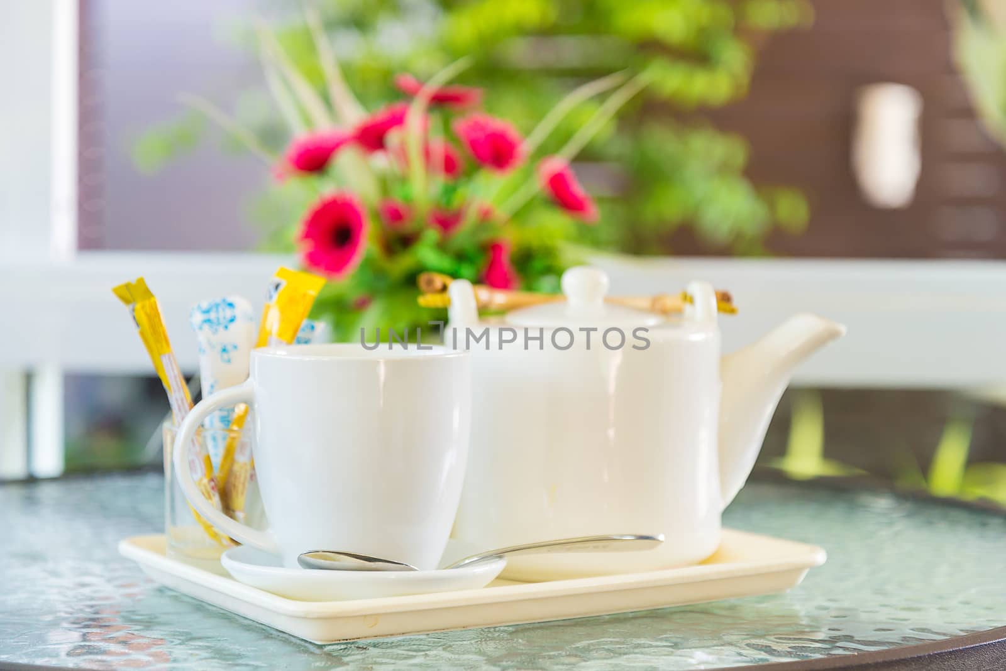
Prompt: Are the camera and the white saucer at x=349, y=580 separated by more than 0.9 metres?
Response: No

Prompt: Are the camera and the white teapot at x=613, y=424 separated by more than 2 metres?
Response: No

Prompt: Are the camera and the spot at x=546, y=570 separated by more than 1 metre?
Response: No

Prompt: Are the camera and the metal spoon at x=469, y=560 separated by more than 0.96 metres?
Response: No

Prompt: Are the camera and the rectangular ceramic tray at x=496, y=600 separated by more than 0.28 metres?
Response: Yes

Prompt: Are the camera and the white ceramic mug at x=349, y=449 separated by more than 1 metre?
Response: No

